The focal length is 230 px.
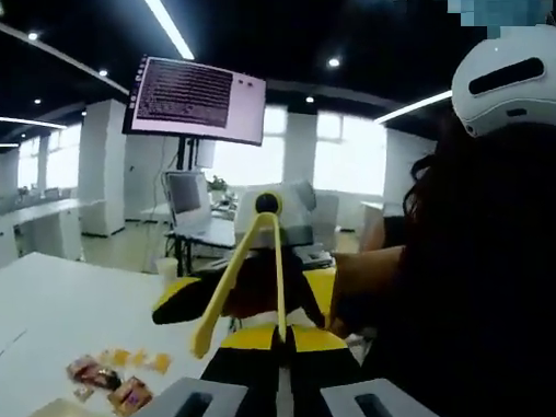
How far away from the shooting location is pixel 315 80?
3.24 m

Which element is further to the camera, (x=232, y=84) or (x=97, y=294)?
(x=232, y=84)

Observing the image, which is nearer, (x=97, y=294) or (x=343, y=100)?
(x=97, y=294)

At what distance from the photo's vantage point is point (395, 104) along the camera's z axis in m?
3.48

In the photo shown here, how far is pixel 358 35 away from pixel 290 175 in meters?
2.90

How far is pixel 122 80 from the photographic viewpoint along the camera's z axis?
2.74 meters

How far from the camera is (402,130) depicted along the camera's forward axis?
447.9 cm

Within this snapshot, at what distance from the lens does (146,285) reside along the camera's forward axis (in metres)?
0.67

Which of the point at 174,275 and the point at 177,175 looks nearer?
the point at 174,275

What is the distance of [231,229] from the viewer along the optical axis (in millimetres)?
980

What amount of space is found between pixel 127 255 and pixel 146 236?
0.95 m

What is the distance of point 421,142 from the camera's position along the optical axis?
4.54m

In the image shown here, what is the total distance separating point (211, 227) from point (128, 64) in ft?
10.74

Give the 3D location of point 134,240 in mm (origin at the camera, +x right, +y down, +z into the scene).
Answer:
(-2463, 500, 3376)

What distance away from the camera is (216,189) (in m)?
3.32

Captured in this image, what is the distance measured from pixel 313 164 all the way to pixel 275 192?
4.41 m

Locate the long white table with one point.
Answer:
(22, 308)

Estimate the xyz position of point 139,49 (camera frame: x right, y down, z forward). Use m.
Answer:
(-1.857, -2.173, 2.139)
